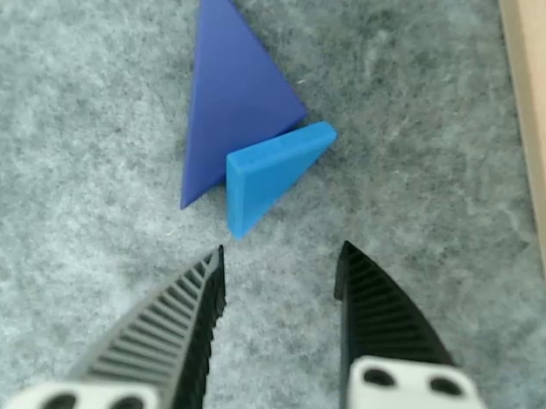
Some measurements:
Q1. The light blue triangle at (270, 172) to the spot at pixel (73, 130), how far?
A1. 2.5 inches

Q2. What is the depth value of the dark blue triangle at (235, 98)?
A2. 4.5 inches

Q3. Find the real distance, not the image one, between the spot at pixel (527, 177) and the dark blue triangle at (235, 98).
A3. 4.0 inches

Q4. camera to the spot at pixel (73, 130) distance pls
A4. 4.9 inches

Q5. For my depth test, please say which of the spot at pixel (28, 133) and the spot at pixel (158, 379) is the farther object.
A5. The spot at pixel (28, 133)

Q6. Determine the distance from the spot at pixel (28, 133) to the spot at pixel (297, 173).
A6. 3.4 inches

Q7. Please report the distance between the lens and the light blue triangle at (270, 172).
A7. 4.5 inches

